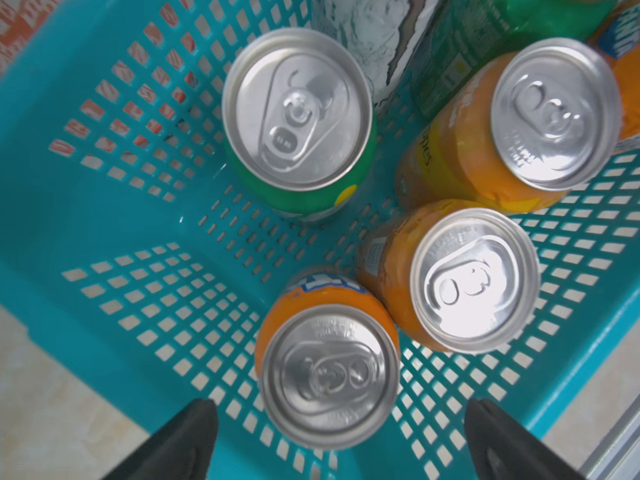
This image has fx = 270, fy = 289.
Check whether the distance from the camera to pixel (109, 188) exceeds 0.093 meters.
Yes.
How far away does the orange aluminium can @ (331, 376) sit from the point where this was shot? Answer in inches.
3.9 inches.
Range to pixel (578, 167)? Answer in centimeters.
10.0 centimeters.
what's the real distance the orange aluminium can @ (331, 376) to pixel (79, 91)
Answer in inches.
5.8 inches.
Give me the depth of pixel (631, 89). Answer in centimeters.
11.1 centimeters.
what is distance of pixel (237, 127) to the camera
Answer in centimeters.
9.7 centimeters.
